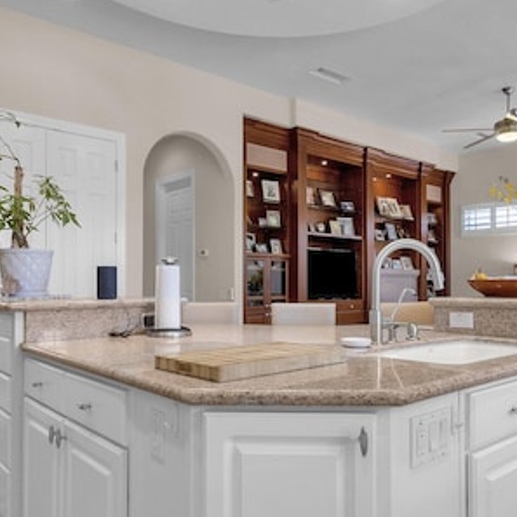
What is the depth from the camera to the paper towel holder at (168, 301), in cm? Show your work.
Edge pixels: (170, 256), (170, 335)
True size parallel to the image plane: about 33.9 cm
Apparent size = 335 - 256 = 79 px
Focal length: about 510 px
Distance from the camera = focal length * true size / apparent size = 510 * 33.9 / 79 = 218.8 cm
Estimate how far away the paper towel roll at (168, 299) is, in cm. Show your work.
Edge pixels: (168, 257), (168, 331)
True size parallel to the image plane: about 31.6 cm
Apparent size = 331 - 257 = 74 px
Distance from the camera = focal length * true size / apparent size = 510 * 31.6 / 74 = 217.8 cm
